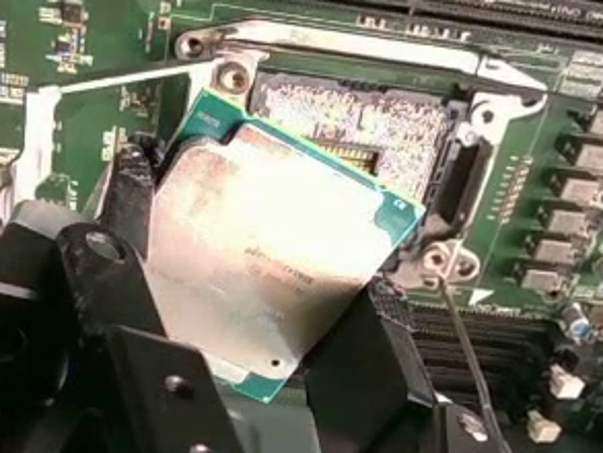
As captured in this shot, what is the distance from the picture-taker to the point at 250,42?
0.721ft

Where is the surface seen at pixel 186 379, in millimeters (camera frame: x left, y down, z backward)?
(13, 17, -87)

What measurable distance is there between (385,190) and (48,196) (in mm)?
127

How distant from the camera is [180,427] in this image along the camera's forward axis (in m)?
0.079

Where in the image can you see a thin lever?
[478, 381]

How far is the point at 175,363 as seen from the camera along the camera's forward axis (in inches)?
3.51

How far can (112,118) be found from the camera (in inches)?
8.99

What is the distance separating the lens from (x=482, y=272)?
267 millimetres

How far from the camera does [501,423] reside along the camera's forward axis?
29.6 cm

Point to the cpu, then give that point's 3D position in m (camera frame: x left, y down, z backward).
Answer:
(256, 237), at (0.008, 0.002, -0.146)

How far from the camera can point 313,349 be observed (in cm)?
15.4

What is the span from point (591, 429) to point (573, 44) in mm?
146

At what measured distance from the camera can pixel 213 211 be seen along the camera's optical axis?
0.472 feet

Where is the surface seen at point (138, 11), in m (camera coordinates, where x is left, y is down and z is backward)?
(0.043, -0.056, -0.215)

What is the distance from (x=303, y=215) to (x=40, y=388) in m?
0.058

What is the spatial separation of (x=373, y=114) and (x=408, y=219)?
90 mm

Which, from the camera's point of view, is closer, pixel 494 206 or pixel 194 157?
pixel 194 157

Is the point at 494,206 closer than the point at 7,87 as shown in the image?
No

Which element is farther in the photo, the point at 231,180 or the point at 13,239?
the point at 231,180
